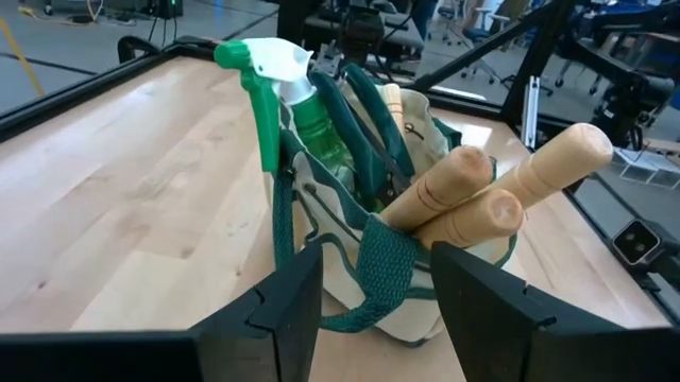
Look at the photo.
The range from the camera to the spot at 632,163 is 114.5 inches.
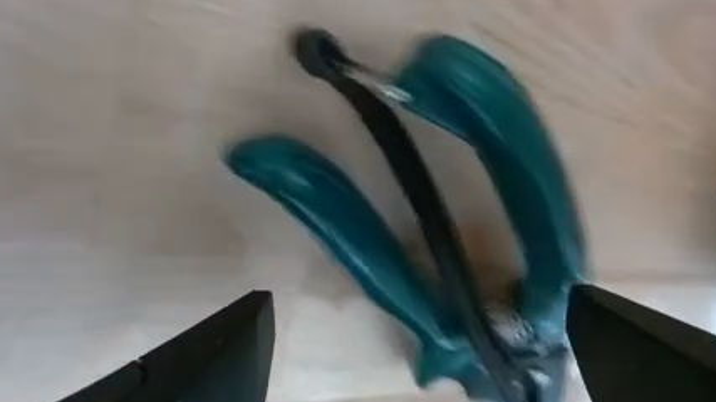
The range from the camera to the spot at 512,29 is 4.4 inches.
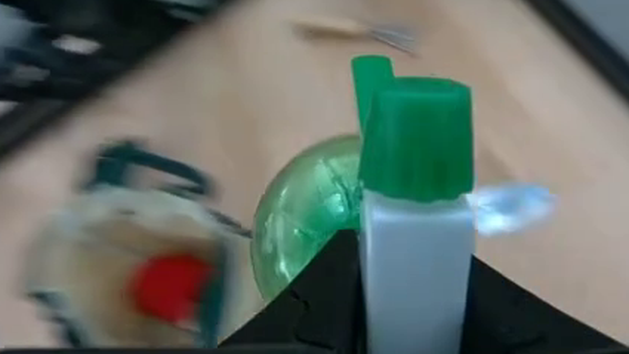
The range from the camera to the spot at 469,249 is 2.8 inches.
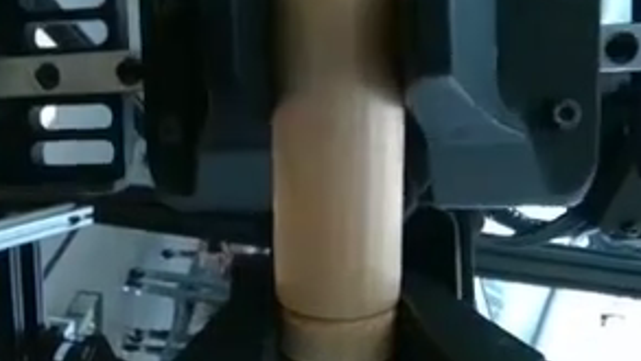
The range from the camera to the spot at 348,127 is 3.3 inches.
